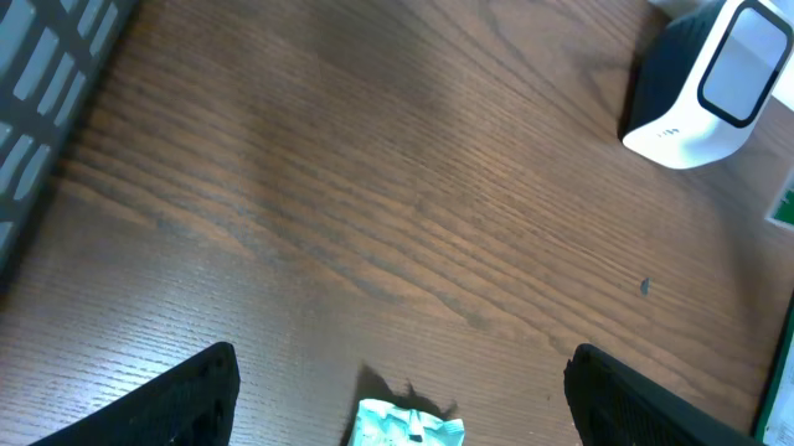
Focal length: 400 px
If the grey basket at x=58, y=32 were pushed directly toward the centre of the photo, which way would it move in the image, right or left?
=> Right.
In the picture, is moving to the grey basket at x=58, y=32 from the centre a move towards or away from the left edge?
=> Towards.
